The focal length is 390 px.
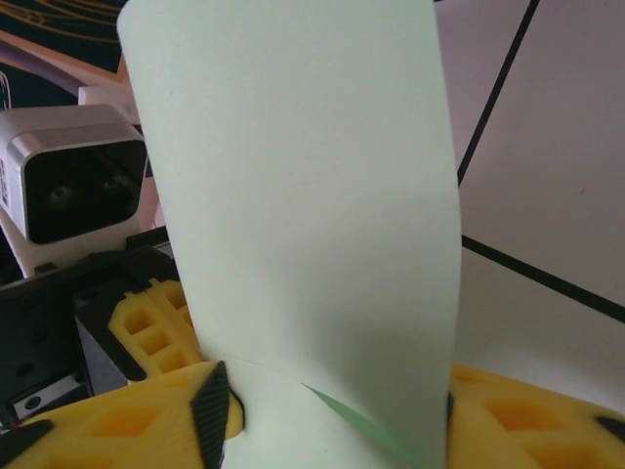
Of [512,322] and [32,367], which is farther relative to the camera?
[32,367]

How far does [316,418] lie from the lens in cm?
10.5

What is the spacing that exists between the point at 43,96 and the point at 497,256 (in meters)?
0.71

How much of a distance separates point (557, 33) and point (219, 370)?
151 millimetres

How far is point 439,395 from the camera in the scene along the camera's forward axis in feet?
0.24

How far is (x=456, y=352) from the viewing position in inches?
5.55

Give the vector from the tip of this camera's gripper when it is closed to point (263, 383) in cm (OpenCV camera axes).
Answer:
(-1.7, 1.0, 2.5)

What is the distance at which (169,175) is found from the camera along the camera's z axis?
10.6 centimetres

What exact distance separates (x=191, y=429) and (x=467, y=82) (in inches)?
6.27

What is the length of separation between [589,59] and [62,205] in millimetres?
186

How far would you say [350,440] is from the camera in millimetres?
98

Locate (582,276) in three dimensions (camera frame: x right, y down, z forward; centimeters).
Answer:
(7.9, 1.1, 11.1)

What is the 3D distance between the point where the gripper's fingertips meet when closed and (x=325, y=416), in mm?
16

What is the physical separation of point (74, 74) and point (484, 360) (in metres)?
0.71

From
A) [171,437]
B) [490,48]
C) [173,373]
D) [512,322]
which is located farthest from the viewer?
[490,48]

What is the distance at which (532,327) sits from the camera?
12.0cm

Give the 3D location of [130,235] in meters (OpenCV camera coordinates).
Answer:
(-0.086, -0.001, 0.182)

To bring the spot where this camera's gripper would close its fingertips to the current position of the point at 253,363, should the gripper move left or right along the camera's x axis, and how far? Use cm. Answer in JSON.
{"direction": "left", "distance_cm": 2.0}

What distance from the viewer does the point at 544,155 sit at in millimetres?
127

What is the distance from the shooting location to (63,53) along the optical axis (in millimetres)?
593

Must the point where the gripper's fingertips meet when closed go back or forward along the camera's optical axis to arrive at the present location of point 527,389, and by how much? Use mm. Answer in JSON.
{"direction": "back", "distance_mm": 21}

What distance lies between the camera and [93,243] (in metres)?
0.17

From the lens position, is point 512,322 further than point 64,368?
No

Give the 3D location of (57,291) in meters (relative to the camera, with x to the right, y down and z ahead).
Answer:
(-0.099, 0.021, 0.149)

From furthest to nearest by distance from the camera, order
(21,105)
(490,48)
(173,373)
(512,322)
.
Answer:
(21,105) → (490,48) → (512,322) → (173,373)

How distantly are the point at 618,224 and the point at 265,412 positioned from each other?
0.389ft

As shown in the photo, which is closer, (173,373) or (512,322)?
(173,373)
